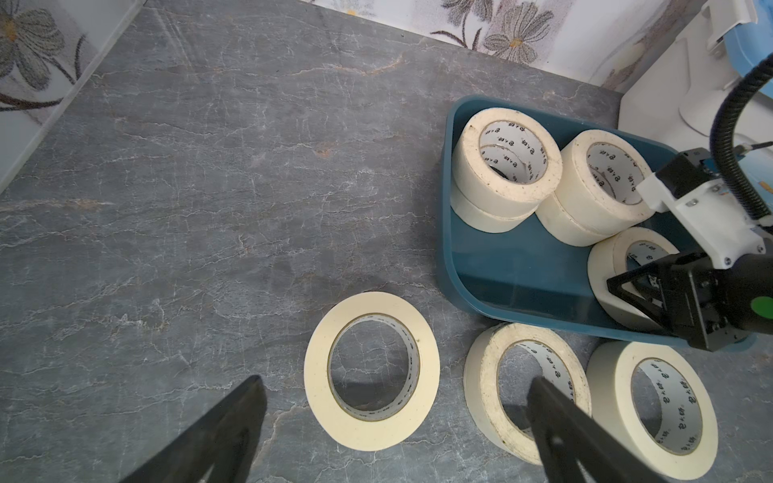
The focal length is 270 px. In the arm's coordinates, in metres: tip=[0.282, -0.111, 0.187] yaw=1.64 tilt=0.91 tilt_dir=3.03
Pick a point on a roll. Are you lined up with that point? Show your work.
Roll: at (363, 430)
Spot straight below the gripper: (351, 375)
Gap right in the picture ≈ 0.008 m
Gap up in the picture ≈ -0.036 m
Picture right, in the arm's axes = (cos(yaw), sin(yaw)) = (cos(1.64), sin(1.64)) = (-0.069, 0.998)
Picture up, in the arm's axes = (-sin(yaw), cos(yaw)) = (-0.998, -0.069)
Move = gap right × picture right + gap up × picture up = 0.008 × (-0.069, 0.998) + (-0.036) × (-0.998, -0.069) = (0.035, 0.010) m
New position = tip + move = (0.282, -0.111) + (0.035, 0.010) = (0.317, -0.101) m
Distance to move = √(0.035² + 0.010²) = 0.036 m
Lined up (within 0.02 m)? 0.036 ≥ 0.02, so no
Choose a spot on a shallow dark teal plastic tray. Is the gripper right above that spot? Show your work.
Shallow dark teal plastic tray: at (513, 275)
Spot straight below the gripper: (351, 375)
Gap right in the picture ≈ 0.184 m
Gap up in the picture ≈ 0.099 m
Picture right, in the arm's axes = (cos(yaw), sin(yaw)) = (cos(1.64), sin(1.64)) = (-0.069, 0.998)
Picture up, in the arm's axes = (-sin(yaw), cos(yaw)) = (-0.998, -0.069)
Move = gap right × picture right + gap up × picture up = 0.184 × (-0.069, 0.998) + 0.099 × (-0.998, -0.069) = (-0.111, 0.177) m
New position = tip + move = (0.282, -0.111) + (-0.111, 0.177) = (0.171, 0.066) m
Distance to move = √((-0.111)² + 0.177²) = 0.209 m
Lined up (within 0.02 m)? 0.209 ≥ 0.02, so no
